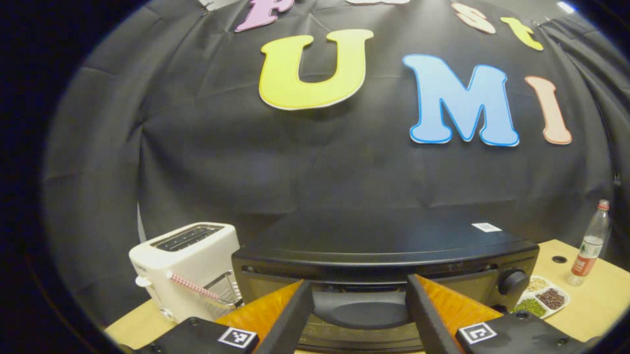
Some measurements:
Query: Let me check the distance from the spot at pixel (198, 310) to the spot at pixel (318, 141).
A: 11 cm
B: 23 cm
C: 49 cm
Result: C
Query: i need the depth for the spot at pixel (198, 310)
A: 13 cm
B: 24 cm
C: 7 cm
Result: B
Query: The spot at pixel (508, 183) or the spot at pixel (193, 118), farther from camera?
A: the spot at pixel (508, 183)
B: the spot at pixel (193, 118)
Result: B
Query: Compute the depth of the spot at pixel (202, 178) in camera coordinates.
A: 59 cm
B: 176 cm
C: 102 cm
D: 306 cm
Result: A
Query: Give the depth of the spot at pixel (305, 49) relative to the camera.
A: 29 cm
B: 192 cm
C: 55 cm
D: 103 cm
Result: C
